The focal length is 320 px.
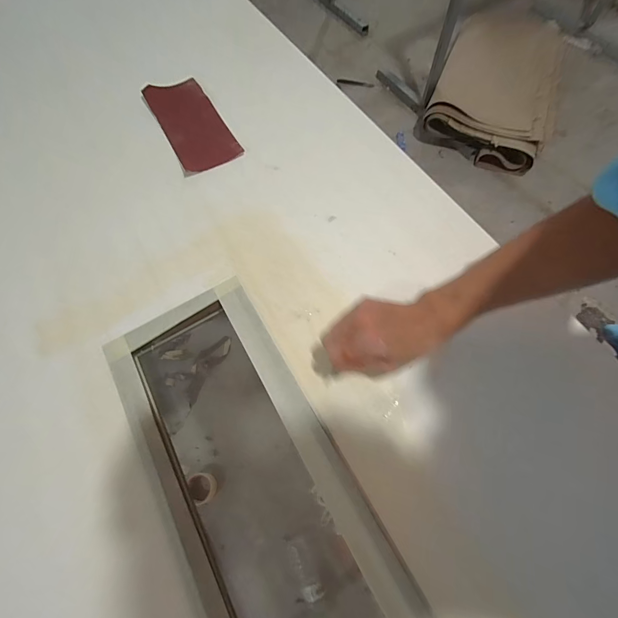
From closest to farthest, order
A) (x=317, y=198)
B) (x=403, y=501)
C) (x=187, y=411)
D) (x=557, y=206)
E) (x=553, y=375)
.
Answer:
(x=403, y=501), (x=553, y=375), (x=317, y=198), (x=187, y=411), (x=557, y=206)

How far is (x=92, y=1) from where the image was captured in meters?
0.66

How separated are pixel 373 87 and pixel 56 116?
1777 millimetres

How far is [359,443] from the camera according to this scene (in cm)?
34.2

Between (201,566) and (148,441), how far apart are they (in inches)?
5.22

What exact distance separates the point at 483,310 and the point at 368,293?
132mm

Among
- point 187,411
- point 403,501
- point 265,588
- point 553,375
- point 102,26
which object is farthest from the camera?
point 187,411

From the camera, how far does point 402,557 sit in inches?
11.85

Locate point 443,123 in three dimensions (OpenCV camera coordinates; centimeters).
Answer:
(65.9, -90.5, 158.2)

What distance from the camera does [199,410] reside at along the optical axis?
120.0 cm

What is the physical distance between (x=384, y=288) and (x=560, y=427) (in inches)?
10.14

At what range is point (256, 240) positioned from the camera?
45.5 cm

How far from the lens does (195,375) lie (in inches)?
50.27

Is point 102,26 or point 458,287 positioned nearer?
point 458,287

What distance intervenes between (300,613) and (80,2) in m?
1.62

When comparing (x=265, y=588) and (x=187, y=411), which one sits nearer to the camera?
(x=265, y=588)

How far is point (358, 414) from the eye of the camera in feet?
1.16

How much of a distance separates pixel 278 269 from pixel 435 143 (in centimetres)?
166.4

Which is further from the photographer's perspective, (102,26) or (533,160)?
(533,160)

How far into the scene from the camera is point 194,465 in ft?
3.70

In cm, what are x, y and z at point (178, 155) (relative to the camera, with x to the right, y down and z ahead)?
(-21.3, -25.0, 52.8)

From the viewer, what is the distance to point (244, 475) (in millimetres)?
1145

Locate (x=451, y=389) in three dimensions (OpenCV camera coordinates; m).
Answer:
(0.159, 0.090, 0.362)
